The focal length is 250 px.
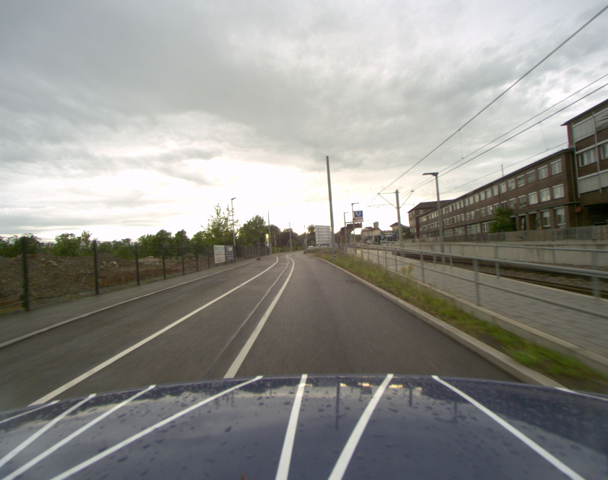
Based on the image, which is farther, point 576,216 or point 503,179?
point 503,179

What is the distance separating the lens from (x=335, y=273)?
1511 centimetres

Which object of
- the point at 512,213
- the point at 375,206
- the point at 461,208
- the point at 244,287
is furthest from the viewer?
the point at 461,208

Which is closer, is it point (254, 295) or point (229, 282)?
point (254, 295)

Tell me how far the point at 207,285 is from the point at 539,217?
182 feet

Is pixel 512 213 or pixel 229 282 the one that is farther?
pixel 512 213

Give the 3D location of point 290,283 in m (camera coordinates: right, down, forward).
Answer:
(-0.62, 2.00, 11.63)

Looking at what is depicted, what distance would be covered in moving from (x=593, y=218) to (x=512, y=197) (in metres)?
14.6

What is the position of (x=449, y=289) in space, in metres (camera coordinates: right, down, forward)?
(3.82, 1.31, 6.63)

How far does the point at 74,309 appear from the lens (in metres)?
7.63

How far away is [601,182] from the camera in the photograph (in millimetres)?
34194

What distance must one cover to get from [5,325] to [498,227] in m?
66.9

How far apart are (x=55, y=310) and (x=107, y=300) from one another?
1442 millimetres

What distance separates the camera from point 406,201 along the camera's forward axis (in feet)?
91.1

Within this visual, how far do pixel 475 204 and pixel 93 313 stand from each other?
7713 cm

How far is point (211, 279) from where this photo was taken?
48.4 feet

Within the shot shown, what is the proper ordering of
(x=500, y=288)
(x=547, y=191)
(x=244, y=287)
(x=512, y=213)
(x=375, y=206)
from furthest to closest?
(x=512, y=213) > (x=547, y=191) > (x=375, y=206) > (x=244, y=287) > (x=500, y=288)

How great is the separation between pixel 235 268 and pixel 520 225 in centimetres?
5468

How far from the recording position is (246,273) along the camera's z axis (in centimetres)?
1737

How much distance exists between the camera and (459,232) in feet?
245

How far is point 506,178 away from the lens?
52110mm

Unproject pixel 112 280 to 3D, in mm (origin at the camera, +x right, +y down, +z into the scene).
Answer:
(-15408, 3283, 20352)

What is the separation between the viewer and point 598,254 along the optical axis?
12112 mm
